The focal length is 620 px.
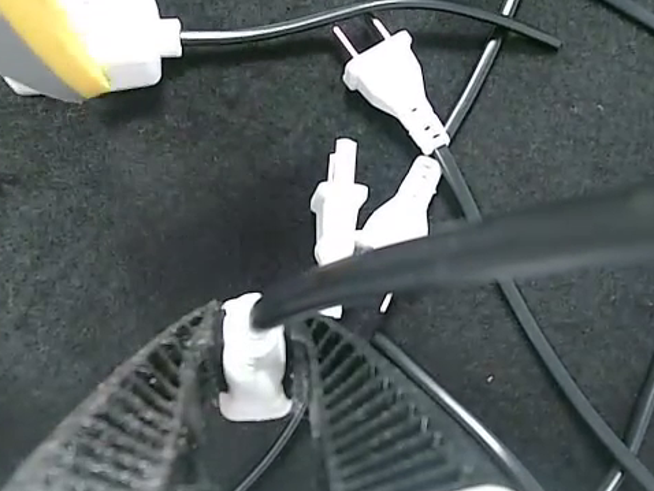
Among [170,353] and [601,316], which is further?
[601,316]

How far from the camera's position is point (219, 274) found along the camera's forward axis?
0.637ft

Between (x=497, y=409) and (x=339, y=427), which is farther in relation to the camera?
(x=497, y=409)

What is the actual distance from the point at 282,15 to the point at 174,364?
0.146 metres

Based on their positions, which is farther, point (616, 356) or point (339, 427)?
point (616, 356)

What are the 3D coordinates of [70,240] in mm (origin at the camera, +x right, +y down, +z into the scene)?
(-82, -2, 195)

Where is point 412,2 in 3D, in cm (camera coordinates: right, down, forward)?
(2.9, -8.3, 21.4)

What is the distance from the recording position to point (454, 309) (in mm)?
194

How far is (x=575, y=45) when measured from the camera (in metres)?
0.214

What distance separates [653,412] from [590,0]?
0.137 m

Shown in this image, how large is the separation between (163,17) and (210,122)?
0.042 metres

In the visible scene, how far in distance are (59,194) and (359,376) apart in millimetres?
135

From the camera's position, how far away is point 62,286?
7.55 inches

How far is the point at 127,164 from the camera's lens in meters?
0.201

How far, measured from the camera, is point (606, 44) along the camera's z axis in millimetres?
215

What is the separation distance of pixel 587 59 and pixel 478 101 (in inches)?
1.58

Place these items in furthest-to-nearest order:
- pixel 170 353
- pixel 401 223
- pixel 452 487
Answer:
pixel 401 223 → pixel 170 353 → pixel 452 487

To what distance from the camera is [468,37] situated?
214 millimetres

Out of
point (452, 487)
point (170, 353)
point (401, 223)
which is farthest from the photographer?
point (401, 223)

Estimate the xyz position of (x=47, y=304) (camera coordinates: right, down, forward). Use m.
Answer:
(-0.087, 0.018, 0.190)

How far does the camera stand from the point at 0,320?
0.189m

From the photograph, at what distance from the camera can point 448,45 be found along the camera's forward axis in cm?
21.3
